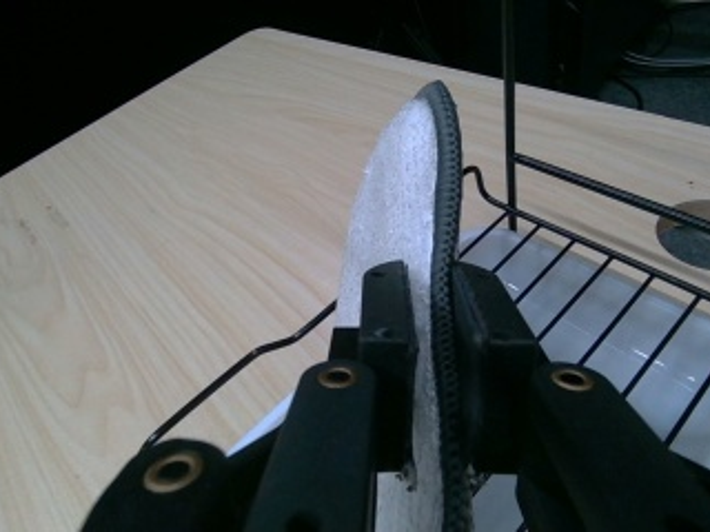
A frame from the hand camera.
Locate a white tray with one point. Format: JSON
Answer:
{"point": [620, 333]}
